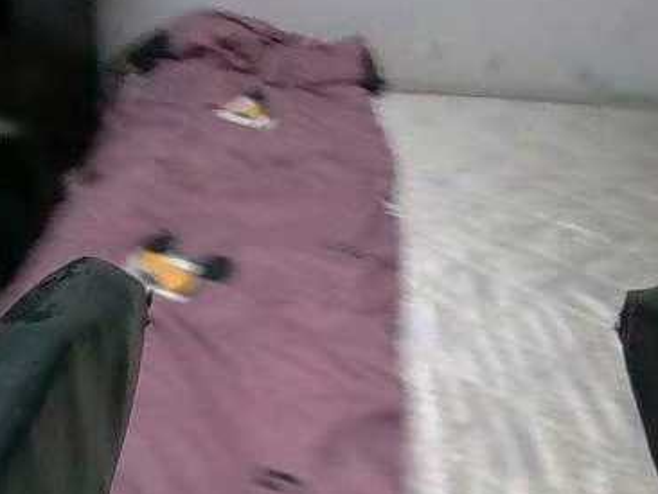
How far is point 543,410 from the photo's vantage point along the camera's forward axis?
68.8cm

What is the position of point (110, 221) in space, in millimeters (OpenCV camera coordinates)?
(-273, -31, 917)

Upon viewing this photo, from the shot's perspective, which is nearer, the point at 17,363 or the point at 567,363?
the point at 17,363

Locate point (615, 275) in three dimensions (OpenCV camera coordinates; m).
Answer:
(0.356, 0.036, 0.908)

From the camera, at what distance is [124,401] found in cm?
9.4

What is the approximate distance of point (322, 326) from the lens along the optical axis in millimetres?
737

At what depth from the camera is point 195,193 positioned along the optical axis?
99.2 cm

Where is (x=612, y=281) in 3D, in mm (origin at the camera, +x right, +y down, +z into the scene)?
(349, 42, 899)

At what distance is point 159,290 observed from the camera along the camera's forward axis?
0.796m

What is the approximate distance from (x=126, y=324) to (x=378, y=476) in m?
0.501

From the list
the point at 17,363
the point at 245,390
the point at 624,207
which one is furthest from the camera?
the point at 624,207

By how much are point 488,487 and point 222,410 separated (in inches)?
9.22

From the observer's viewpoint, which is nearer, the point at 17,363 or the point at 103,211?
the point at 17,363

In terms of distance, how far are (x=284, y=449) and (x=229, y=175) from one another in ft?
1.743

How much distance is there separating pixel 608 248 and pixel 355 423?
51.8cm

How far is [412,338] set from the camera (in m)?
0.776

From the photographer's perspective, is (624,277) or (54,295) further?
(624,277)

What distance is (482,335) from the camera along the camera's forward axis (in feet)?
2.588

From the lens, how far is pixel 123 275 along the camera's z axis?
9.2cm

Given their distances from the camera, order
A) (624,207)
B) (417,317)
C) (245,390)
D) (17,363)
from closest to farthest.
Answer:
(17,363), (245,390), (417,317), (624,207)

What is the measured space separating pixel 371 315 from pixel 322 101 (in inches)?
24.22

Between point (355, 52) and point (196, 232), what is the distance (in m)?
0.614

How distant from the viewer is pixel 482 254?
3.084 feet
